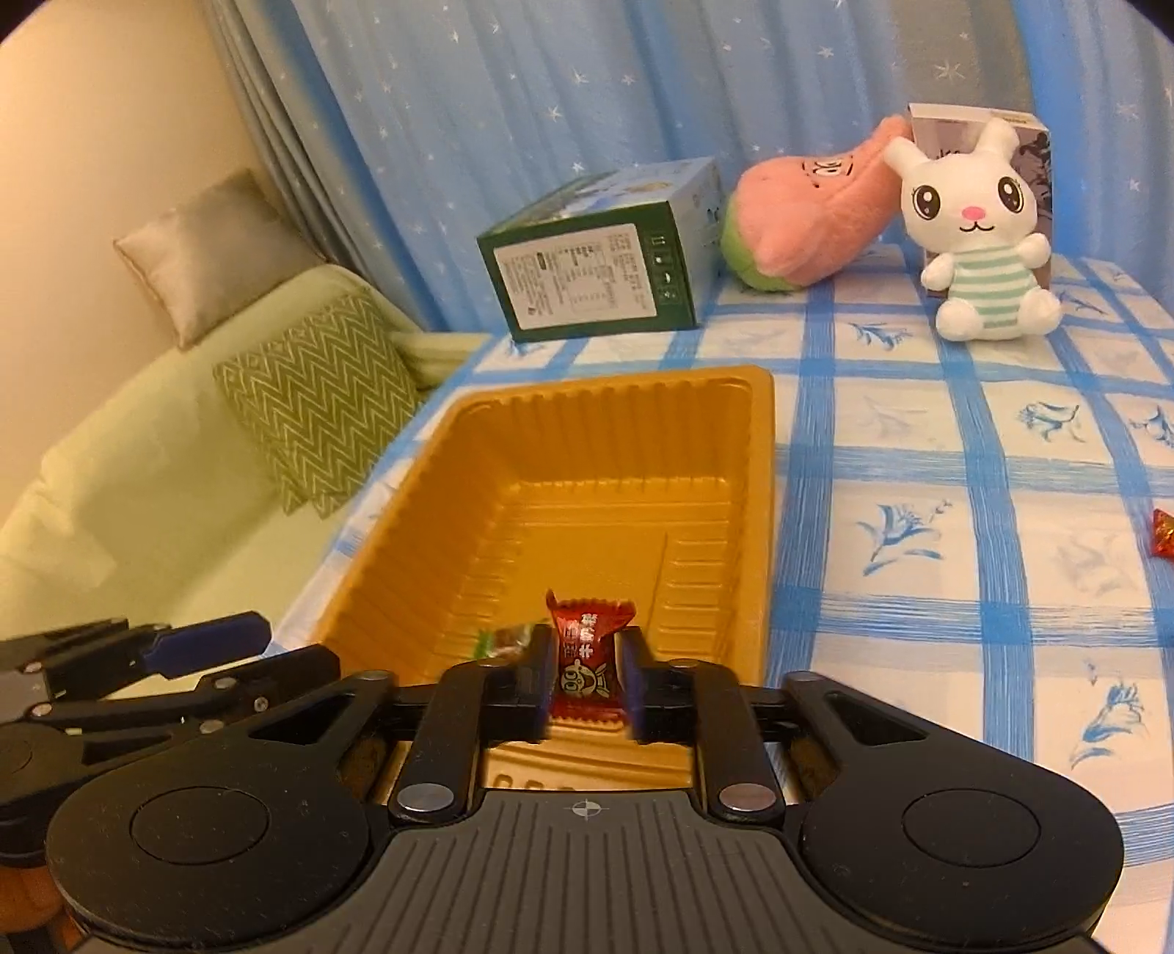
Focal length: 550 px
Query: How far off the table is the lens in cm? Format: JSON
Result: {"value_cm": 23.8}
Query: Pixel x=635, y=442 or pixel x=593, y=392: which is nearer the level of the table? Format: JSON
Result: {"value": "pixel x=635, y=442"}
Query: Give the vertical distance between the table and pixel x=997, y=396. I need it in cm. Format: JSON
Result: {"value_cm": 0.0}
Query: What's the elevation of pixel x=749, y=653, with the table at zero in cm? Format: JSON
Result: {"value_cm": 6.5}
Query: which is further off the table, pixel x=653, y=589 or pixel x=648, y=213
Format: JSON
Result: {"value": "pixel x=648, y=213"}
